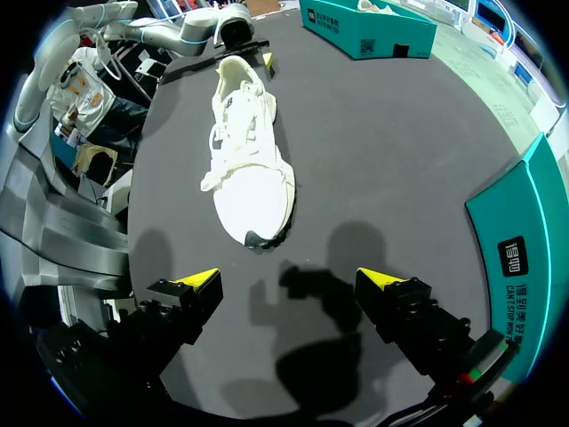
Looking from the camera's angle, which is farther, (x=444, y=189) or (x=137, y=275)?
(x=137, y=275)

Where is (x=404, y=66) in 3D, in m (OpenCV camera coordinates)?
(0.301, -0.358, 0.317)

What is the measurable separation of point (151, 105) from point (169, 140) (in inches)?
11.86

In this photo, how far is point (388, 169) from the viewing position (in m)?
0.242

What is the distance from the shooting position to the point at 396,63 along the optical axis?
0.324 meters

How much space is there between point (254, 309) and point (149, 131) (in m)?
0.522

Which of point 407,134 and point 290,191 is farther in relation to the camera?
point 407,134

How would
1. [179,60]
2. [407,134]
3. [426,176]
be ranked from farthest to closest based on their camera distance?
[179,60] > [407,134] > [426,176]

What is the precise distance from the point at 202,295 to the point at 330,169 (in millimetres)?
227

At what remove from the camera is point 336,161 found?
0.854 feet

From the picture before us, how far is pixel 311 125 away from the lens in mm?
290

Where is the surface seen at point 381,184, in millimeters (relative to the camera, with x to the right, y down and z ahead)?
(129, -28, 237)

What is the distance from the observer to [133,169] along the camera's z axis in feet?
1.174

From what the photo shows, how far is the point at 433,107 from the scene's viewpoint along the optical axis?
264 mm

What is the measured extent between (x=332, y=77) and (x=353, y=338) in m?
0.459

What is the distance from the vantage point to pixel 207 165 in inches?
11.90

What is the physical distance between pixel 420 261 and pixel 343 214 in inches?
4.92

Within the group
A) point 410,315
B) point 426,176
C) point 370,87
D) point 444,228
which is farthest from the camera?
point 370,87

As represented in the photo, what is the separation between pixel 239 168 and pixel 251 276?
0.449 feet

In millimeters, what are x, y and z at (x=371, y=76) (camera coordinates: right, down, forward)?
(182, -283, 315)

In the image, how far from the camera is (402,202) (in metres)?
0.224

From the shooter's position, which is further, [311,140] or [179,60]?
[179,60]

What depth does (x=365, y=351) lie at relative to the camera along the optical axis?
0.553 feet
